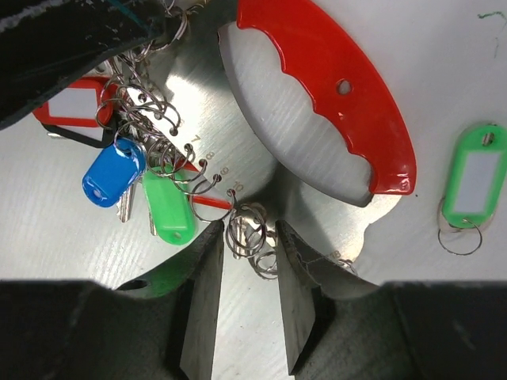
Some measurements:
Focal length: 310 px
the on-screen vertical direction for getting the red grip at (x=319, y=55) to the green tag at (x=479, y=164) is down
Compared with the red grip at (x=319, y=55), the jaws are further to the left in the image.
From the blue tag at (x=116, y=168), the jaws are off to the right as seen in the photo.
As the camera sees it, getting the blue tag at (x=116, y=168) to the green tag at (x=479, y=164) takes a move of 6.6 inches right, 0.0 inches up and 0.8 inches back.
